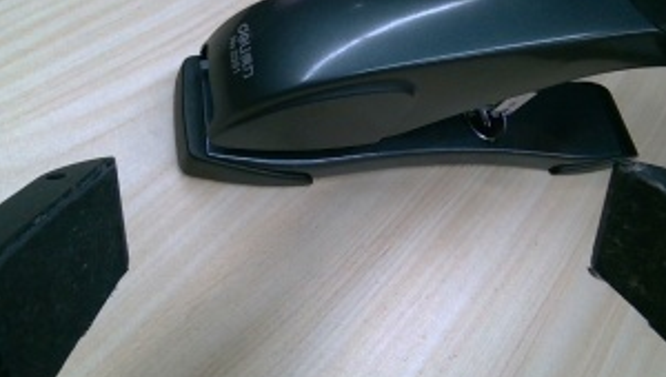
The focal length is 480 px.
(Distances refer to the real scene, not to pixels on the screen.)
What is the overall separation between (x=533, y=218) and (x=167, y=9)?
0.193m

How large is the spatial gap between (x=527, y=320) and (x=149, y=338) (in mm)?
151

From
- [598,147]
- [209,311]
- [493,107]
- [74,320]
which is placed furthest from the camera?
[598,147]

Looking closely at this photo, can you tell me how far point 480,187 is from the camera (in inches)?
8.92

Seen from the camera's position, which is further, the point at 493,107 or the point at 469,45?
the point at 493,107

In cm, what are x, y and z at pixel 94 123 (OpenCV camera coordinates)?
(-8.9, -2.4, 17.7)

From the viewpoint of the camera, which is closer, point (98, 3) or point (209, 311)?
point (209, 311)

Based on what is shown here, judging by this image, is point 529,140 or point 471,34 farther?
point 529,140

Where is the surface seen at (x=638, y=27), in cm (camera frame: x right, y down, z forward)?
(9.9, -5.2, 15.5)

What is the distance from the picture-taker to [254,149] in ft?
0.567

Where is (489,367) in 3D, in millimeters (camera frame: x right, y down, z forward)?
(62, 70, 192)

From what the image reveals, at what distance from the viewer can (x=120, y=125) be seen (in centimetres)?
18.0

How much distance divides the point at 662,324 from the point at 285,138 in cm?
11.8

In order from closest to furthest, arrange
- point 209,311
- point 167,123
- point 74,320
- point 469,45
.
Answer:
1. point 74,320
2. point 469,45
3. point 209,311
4. point 167,123

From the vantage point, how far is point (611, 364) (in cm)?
21.2

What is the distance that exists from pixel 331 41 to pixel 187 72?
0.068 metres

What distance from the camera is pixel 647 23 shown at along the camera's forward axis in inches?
6.14

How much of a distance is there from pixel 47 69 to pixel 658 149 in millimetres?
318

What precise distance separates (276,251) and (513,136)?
123 mm

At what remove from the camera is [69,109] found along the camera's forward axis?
0.577 ft

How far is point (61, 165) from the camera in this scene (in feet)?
0.549

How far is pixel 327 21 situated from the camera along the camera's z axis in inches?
5.57

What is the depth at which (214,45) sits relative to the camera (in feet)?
0.531
